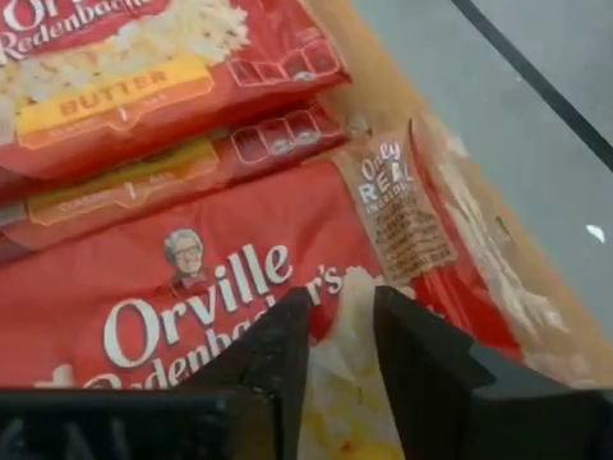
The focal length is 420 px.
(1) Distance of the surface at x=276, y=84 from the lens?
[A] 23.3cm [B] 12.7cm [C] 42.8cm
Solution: B
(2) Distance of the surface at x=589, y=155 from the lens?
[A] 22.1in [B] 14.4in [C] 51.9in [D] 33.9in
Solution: C
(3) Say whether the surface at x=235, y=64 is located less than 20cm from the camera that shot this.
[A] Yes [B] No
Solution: A
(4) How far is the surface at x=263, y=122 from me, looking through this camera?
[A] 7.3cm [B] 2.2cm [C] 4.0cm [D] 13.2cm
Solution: D
